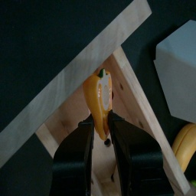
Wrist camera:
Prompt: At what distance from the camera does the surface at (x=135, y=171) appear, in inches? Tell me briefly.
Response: The z-distance from the camera to the surface at (x=135, y=171) is 2.8 in.

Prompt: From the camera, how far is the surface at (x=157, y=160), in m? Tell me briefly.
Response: Relative to the camera, the surface at (x=157, y=160) sits at a depth of 0.071 m.

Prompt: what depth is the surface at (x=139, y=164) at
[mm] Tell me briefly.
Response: The camera is separated from the surface at (x=139, y=164) by 71 mm.

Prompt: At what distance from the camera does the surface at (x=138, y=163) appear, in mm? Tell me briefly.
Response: In this image, the depth of the surface at (x=138, y=163) is roughly 71 mm.

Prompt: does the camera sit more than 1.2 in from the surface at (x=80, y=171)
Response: Yes

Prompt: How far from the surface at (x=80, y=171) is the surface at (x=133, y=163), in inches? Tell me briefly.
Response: Measured point to point, the surface at (x=133, y=163) and the surface at (x=80, y=171) are 1.2 in apart.

